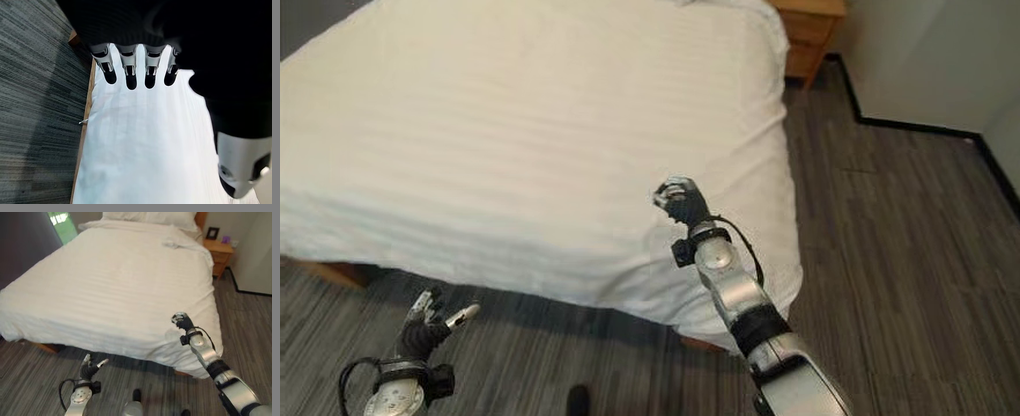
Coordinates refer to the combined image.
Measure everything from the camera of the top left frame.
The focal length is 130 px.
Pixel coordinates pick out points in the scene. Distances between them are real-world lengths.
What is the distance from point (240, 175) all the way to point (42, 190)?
841mm

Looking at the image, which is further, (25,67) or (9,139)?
(25,67)

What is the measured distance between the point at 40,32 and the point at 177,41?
937mm

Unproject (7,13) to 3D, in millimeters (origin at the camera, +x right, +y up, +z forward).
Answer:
(-626, 456, 613)

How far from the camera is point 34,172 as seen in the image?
2.025 feet

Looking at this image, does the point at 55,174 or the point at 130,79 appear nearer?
the point at 130,79

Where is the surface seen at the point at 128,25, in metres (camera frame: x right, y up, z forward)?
(-0.005, 0.039, 0.062)

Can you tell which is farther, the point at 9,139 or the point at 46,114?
the point at 46,114

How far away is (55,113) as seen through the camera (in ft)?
2.344

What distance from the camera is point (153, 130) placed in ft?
1.109

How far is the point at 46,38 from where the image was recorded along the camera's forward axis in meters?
0.732

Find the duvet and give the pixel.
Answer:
[144,140]

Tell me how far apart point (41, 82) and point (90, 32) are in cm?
78.2

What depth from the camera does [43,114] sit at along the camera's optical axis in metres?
0.667

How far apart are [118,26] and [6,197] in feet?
2.638

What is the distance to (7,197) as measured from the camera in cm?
52.8

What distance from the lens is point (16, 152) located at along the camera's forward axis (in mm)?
571

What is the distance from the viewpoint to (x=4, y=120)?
554 mm
